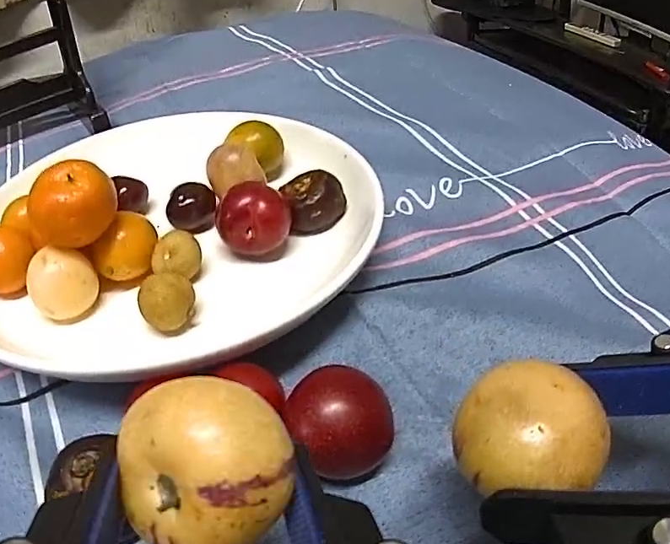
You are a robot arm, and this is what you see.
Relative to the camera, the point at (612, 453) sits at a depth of 192 mm.
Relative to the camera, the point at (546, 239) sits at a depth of 301 mm.
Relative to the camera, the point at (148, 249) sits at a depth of 252 mm.
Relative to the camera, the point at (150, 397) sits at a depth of 99 mm.
